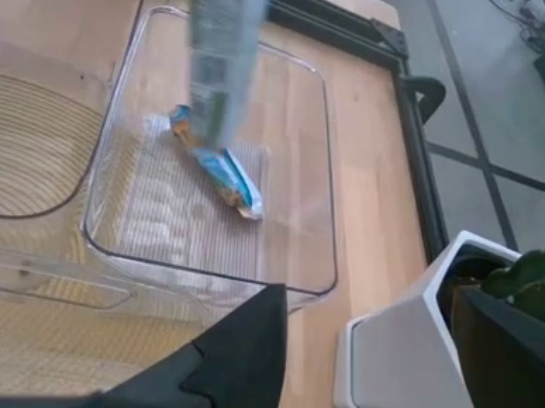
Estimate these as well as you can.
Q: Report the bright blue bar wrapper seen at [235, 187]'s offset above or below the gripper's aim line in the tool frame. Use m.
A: down: 0.039 m
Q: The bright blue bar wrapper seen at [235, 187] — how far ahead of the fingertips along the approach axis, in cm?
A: roughly 29.0 cm
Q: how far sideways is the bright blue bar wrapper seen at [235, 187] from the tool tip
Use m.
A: left: 0.089 m
